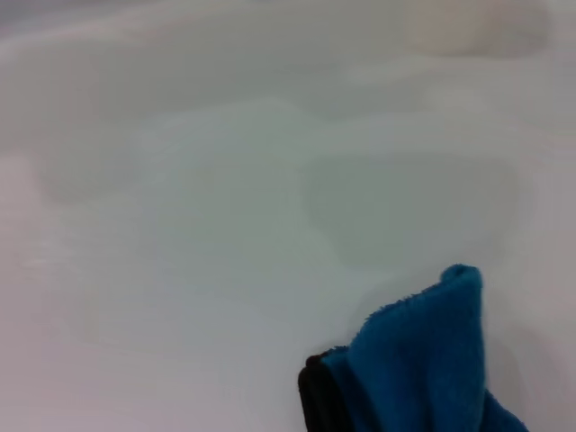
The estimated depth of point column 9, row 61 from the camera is 31.4 cm.
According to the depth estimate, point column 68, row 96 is 30.0 cm from the camera.
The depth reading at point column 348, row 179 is 26.7 cm.
